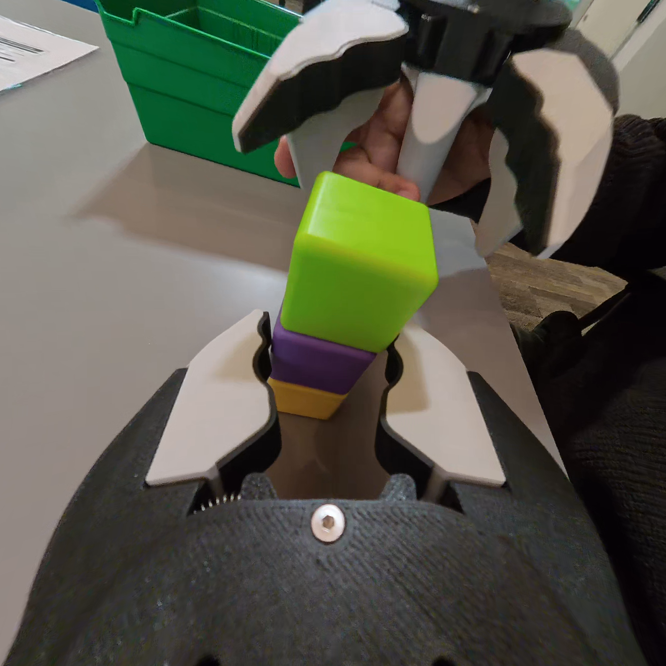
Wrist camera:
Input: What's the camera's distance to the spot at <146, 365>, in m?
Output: 0.166 m
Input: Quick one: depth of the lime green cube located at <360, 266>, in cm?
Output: 7.4 cm
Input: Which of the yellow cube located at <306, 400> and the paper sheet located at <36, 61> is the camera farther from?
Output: the paper sheet
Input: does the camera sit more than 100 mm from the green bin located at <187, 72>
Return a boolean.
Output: true
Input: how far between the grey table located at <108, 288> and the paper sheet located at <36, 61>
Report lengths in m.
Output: 0.363 m
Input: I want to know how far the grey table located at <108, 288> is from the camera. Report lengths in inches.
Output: 7.4 in
